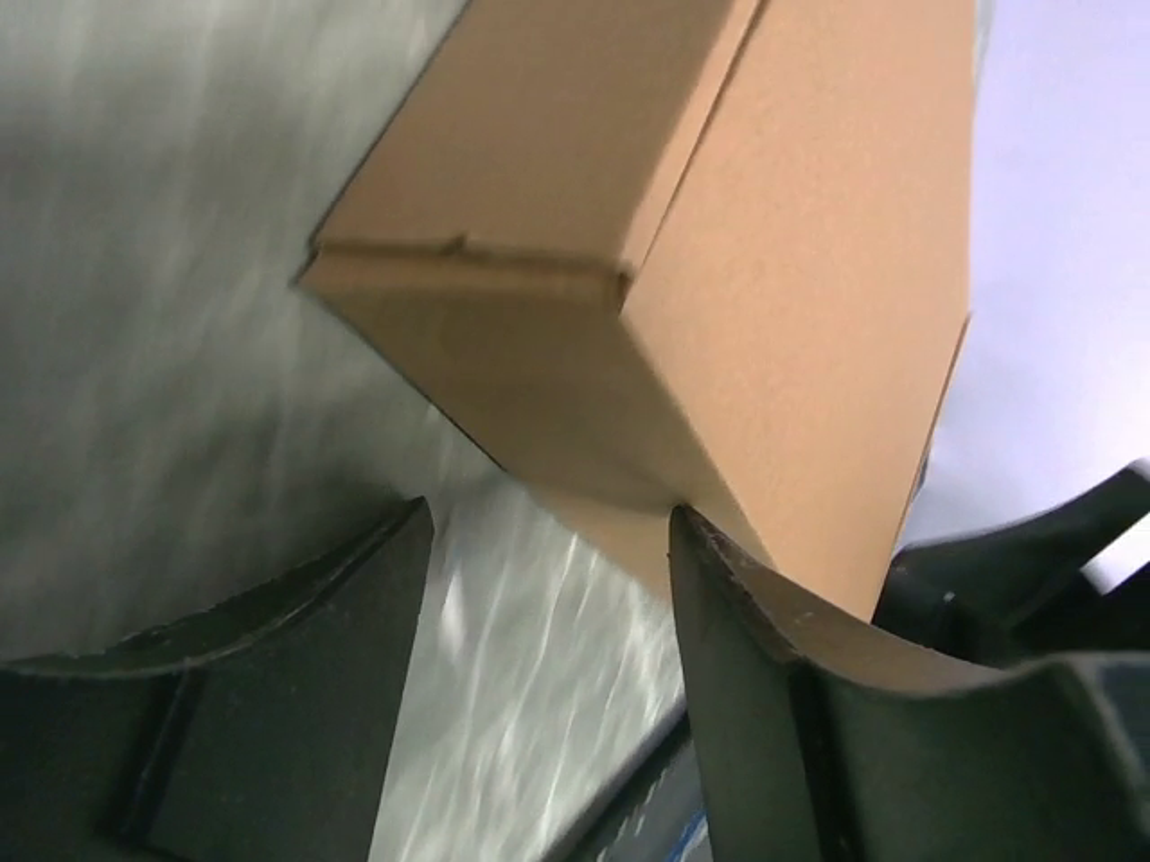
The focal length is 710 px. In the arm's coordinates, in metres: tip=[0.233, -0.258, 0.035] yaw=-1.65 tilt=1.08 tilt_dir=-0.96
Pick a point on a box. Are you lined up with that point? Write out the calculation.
Box: at (653, 234)
Spot straight below the gripper: (455, 492)
Error right in the image ≈ -0.024 m, ignoring height (the point only appears right of the landing spot because of the viewpoint)
Error up in the image ≈ 0.058 m
Image right, in the arm's axes = (cos(yaw), sin(yaw)) = (cos(-1.65), sin(-1.65)) = (-0.079, -0.997)
Image up, in the arm's axes = (-sin(yaw), cos(yaw)) = (0.997, -0.079)
Move = error right * image right + error up * image up = -0.024 * (-0.079, -0.997) + 0.058 * (0.997, -0.079) = (0.060, 0.019) m
Target = tip + move = (0.233, -0.258) + (0.060, 0.019) = (0.293, -0.239) m
Length of the move = sqrt(0.060^2 + 0.019^2) = 0.063 m
Lined up (within 0.02 m)? 0.063 >= 0.02, so no
